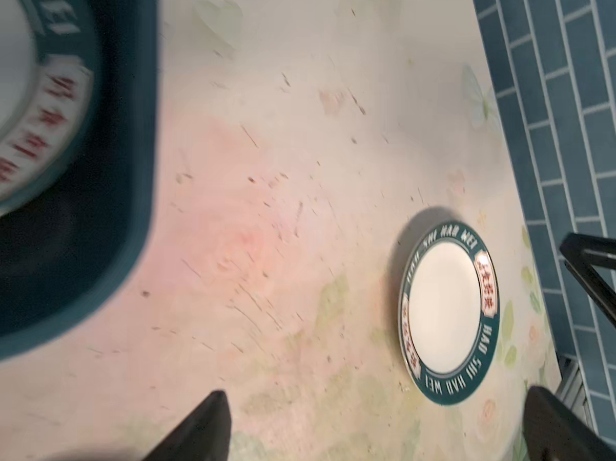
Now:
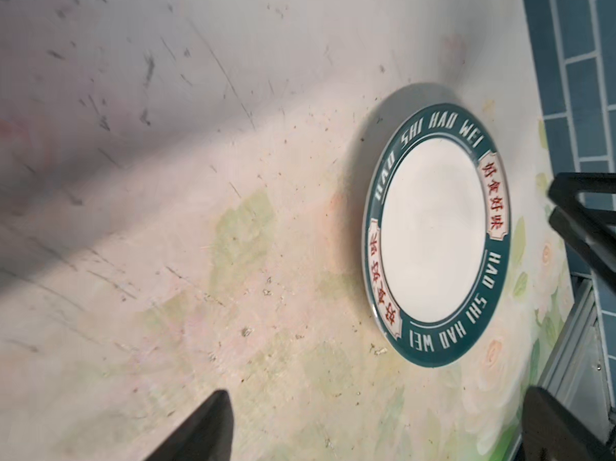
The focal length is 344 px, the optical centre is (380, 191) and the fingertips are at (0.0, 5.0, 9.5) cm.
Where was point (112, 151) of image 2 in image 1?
[281, 250]
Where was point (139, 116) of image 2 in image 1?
[293, 232]
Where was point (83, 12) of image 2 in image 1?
[278, 183]
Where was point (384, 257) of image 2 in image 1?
[410, 320]
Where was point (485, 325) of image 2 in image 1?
[480, 381]
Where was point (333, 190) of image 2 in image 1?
[381, 274]
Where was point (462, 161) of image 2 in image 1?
[463, 258]
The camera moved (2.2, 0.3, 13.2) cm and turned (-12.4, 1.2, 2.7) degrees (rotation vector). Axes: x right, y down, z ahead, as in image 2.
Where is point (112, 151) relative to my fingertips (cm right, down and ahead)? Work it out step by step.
Match in image 1: (281, 250)
Lens distortion: small
Without the rotation = (281, 250) rotated by (12.4, -1.2, -2.7) degrees = (276, 180)
Disparity in x = 276 − 112 = 164 px
Pixels from centre = 276 − 380 = -104 px
Depth = (focal length × move right − pixels from centre × move ahead) ÷ disparity = (344 × 2.2 − (-104) × 13.2) ÷ 164 = (756.8 − (-1372.8)) ÷ 164 = 2129.6 ÷ 164 = 13.0 cm
Right of the camera = (x − centre x) × depth ÷ focal length = (112 − 380) × 13.0 ÷ 344 = -10.1 cm
Down from the camera = (y − centre y) × depth ÷ focal length = (151 − 191) × 13.0 ÷ 344 = -1.5 cm
From the fingertips = (right, down, depth) − fingertips = (-10.1, -1.5, 13.0) − (0.0, 5.0, 9.5) = (-10.1, -6.5, 3.5) cm
Would the fingertips close on that exact spot? no
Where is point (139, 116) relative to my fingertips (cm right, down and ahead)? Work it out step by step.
Match in image 1: (293, 232)
Lens distortion: small
Without the rotation = (293, 232) rotated by (12.4, -1.2, -2.7) degrees = (286, 162)
Disparity in x = 286 − 139 = 147 px
Pixels from centre = 286 − 380 = -94 px
Depth = (focal length × move right − pixels from centre × move ahead) ÷ disparity = (344 × 2.2 − (-94) × 13.2) ÷ 147 = (756.8 − (-1240.8)) ÷ 147 = 1997.6 ÷ 147 = 13.6 cm
Right of the camera ≈ -9.5 cm
Down from the camera ≈ -2.8 cm
From the fingertips = (right, down, depth) − fingertips = (-9.5, -2.8, 13.6) − (0.0, 5.0, 9.5) = (-9.5, -7.8, 4.1) cm
Would the fingertips close on that exact spot? no
